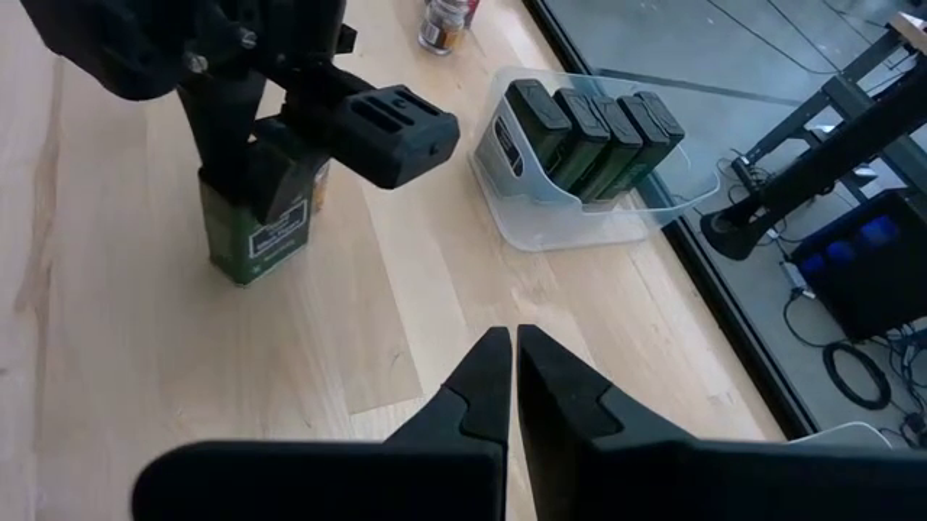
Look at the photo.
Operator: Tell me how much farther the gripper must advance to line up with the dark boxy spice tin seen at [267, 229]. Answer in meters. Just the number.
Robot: 0.158
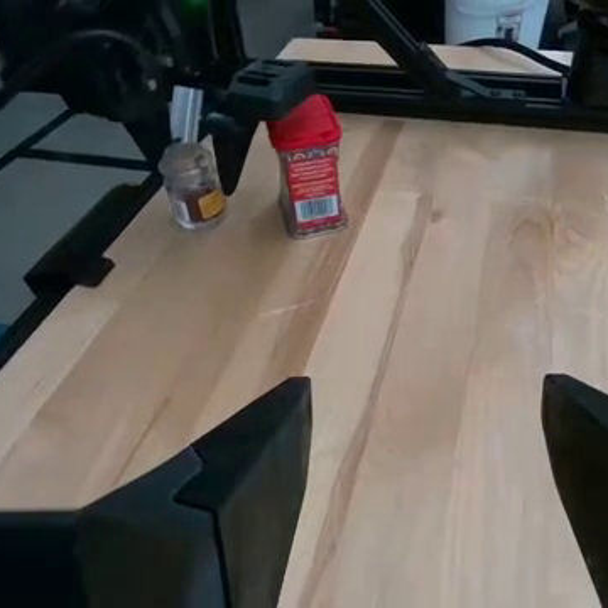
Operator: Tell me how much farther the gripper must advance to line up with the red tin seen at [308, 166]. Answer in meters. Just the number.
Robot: 0.282
